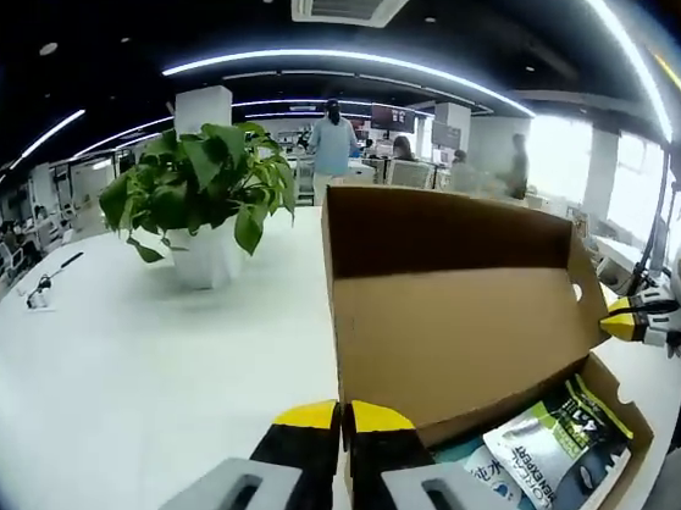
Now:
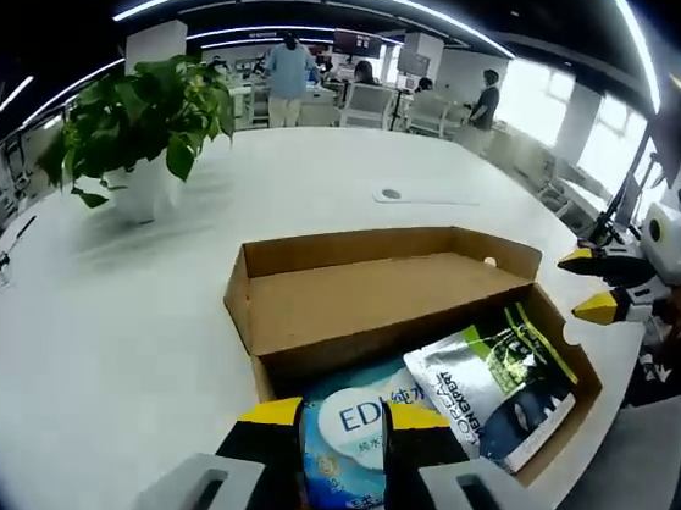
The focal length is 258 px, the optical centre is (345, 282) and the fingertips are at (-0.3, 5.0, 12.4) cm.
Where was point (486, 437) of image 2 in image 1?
[557, 500]
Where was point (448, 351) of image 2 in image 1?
[521, 428]
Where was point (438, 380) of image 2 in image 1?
[514, 454]
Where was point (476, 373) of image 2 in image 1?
[546, 444]
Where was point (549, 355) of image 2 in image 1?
[607, 417]
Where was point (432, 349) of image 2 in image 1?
[507, 427]
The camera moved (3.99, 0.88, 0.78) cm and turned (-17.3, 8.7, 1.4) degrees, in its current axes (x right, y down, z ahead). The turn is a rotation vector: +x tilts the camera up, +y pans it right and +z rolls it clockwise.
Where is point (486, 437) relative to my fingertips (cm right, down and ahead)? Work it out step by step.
In image 1: (557, 500)
Lens distortion: too large to triangulate
Estimated depth ≈ 14.3 cm
Right of the camera ≈ 10.4 cm
Down from the camera ≈ 11.4 cm
From the fingertips = (right, down, depth) - fingertips = (10.4, 11.4, 14.3) - (-0.3, 5.0, 12.4) = (10.7, 6.4, 1.9) cm
Would closing now pinch that exact spot? no
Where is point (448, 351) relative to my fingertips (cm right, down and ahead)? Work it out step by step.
In image 1: (521, 428)
Lens distortion: too large to triangulate
Estimated depth ≈ 19.9 cm
Right of the camera ≈ 8.7 cm
Down from the camera ≈ 5.8 cm
From the fingertips = (right, down, depth) - fingertips = (8.7, 5.8, 19.9) - (-0.3, 5.0, 12.4) = (9.0, 0.8, 7.5) cm
Would closing now pinch that exact spot? no
